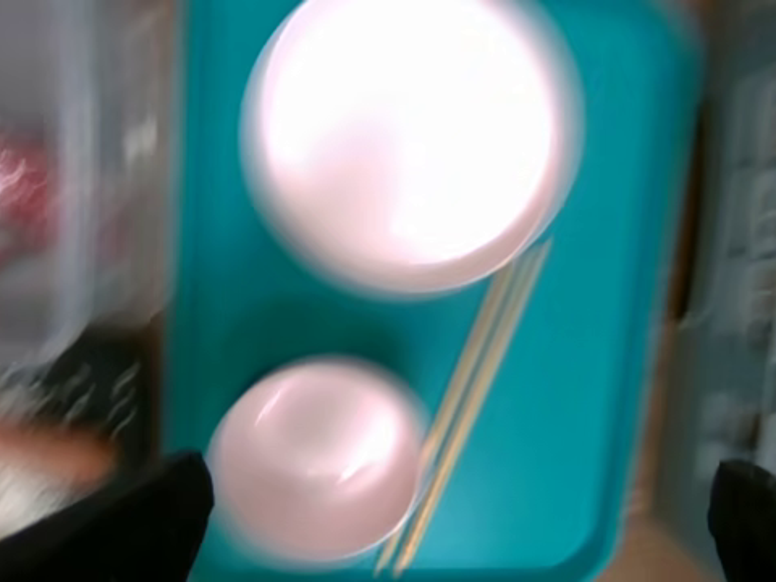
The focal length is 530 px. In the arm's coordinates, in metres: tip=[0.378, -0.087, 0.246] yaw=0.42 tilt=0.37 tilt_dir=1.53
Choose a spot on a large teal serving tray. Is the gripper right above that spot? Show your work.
Large teal serving tray: at (527, 519)
Where the gripper would land: (395, 298)
Gap right in the image ≈ 0.093 m
Gap up in the image ≈ -0.162 m
Image right, in the arm's axes = (cos(yaw), sin(yaw)) = (cos(0.42), sin(0.42)) = (0.913, 0.408)
Image up, in the arm's axes = (-sin(yaw), cos(yaw)) = (-0.408, 0.913)
Move = gap right × image right + gap up × image up = 0.093 × (0.913, 0.408) + (-0.162) × (-0.408, 0.913) = (0.151, -0.110) m
New position = tip + move = (0.378, -0.087) + (0.151, -0.110) = (0.529, -0.197) m
Length of the move = √(0.151² + (-0.110)²) = 0.187 m
Lined up (within 0.02 m)? 0.187 ≥ 0.02, so no
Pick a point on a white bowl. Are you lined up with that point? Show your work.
White bowl: at (413, 115)
Where the gripper would land: (395, 298)
Gap right in the image ≈ 0.012 m
Gap up in the image ≈ 0.113 m
Image right, in the arm's axes = (cos(yaw), sin(yaw)) = (cos(0.42), sin(0.42)) = (0.913, 0.408)
Image up, in the arm's axes = (-sin(yaw), cos(yaw)) = (-0.408, 0.913)
Move = gap right × image right + gap up × image up = 0.012 × (0.913, 0.408) + 0.113 × (-0.408, 0.913) = (-0.035, 0.108) m
New position = tip + move = (0.378, -0.087) + (-0.035, 0.108) = (0.343, 0.021) m
Length of the move = √((-0.035)² + 0.108²) = 0.114 m
Lined up (within 0.02 m)? 0.114 ≥ 0.02, so no
